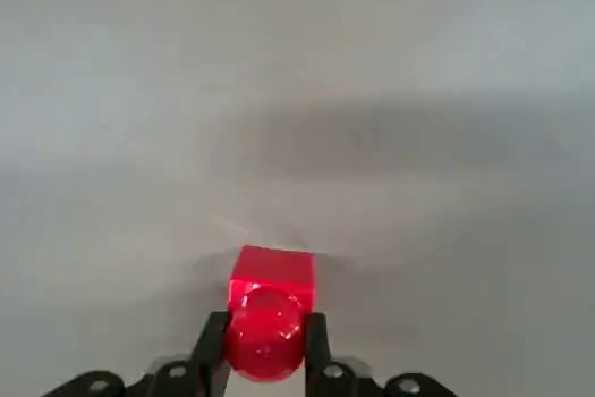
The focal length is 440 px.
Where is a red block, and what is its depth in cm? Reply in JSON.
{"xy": [268, 314], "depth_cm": 14.0}
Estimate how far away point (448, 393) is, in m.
0.100
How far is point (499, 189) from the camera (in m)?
0.190
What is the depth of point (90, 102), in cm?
17.7
